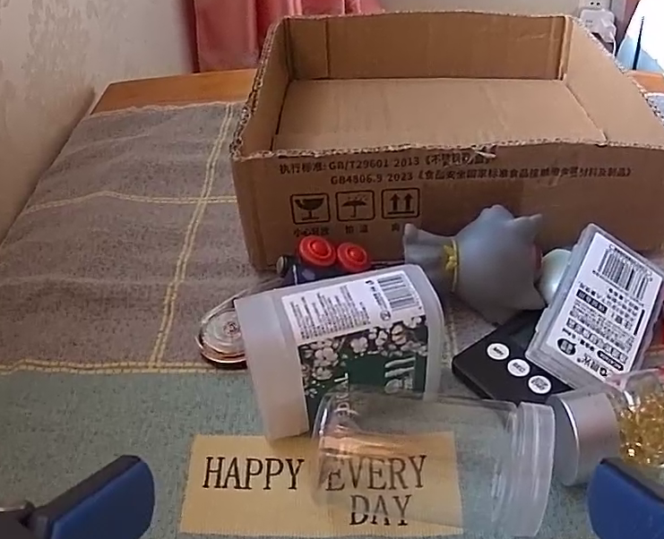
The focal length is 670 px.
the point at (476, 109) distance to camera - 504 millimetres
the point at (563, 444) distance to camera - 253 millimetres
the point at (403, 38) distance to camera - 533 millimetres
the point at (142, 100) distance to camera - 580 millimetres
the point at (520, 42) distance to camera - 532 millimetres
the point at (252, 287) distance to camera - 371 millimetres
